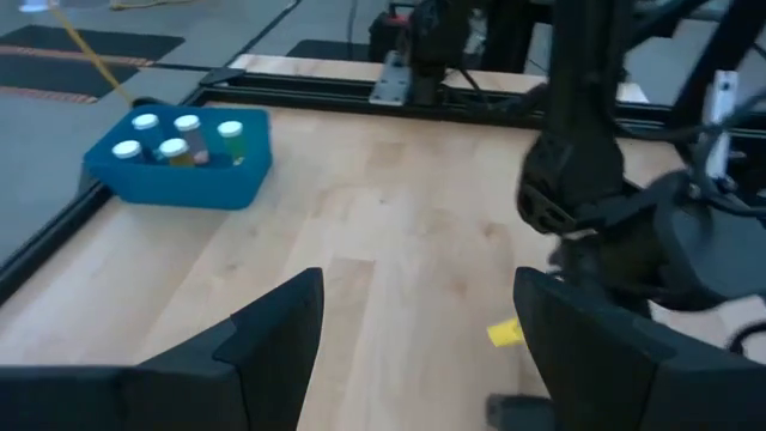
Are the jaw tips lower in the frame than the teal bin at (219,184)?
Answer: Yes.
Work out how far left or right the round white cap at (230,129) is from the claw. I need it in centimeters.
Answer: Left by 20.1 cm.
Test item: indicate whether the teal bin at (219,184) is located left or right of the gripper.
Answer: Left.
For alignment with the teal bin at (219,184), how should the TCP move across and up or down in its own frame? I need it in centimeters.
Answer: Left by 19.6 cm, down by 5.5 cm.
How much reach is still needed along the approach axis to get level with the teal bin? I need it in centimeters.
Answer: 31.9 cm.
